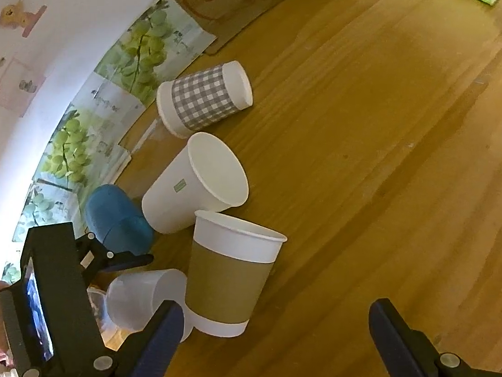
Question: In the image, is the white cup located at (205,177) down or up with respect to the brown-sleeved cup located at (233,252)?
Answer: Up

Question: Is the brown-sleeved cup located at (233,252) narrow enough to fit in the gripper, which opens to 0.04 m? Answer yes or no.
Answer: No

